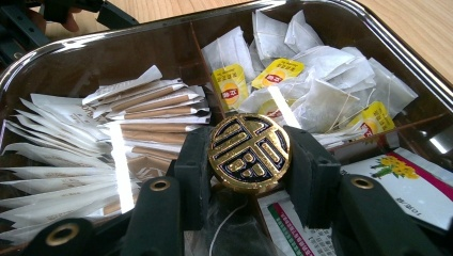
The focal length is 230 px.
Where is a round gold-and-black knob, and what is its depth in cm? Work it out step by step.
Position in the image: (248, 153)
Edge pixels: (208, 153), (291, 153)
Span in pixels = 291 - 208 = 83 px
Physical span: about 2.9 cm
Depth = focal length * physical span / span in pixels = 230 * 2.9 / 83 = 8.0 cm
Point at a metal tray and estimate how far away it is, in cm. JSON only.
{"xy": [65, 45], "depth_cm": 15.4}
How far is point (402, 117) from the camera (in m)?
0.155
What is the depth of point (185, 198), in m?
0.070
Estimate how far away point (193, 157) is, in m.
0.074
